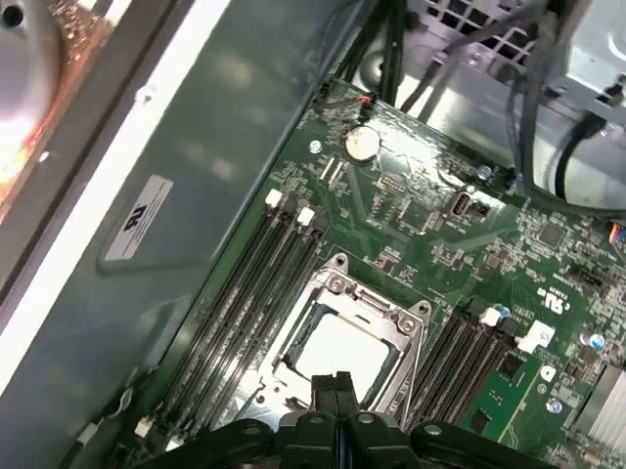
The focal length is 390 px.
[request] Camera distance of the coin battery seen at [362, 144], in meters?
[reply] 0.225
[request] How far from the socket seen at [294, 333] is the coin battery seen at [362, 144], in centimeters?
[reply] 11.6
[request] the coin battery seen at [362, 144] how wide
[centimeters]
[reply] 2.1
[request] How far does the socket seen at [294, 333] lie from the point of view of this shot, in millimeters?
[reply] 222
